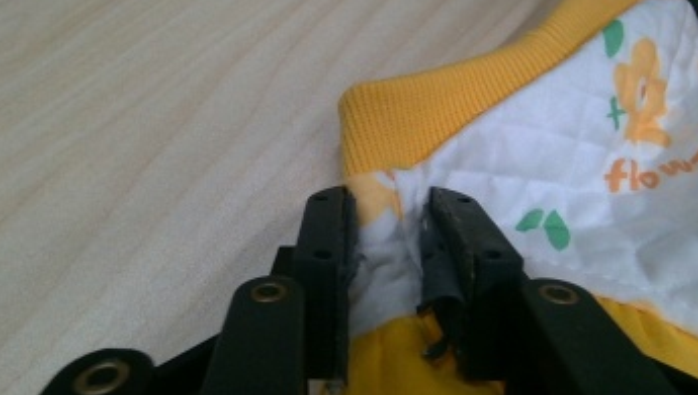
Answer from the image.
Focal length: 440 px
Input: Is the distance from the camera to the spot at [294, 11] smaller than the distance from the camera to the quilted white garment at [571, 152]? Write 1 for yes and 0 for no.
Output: 0
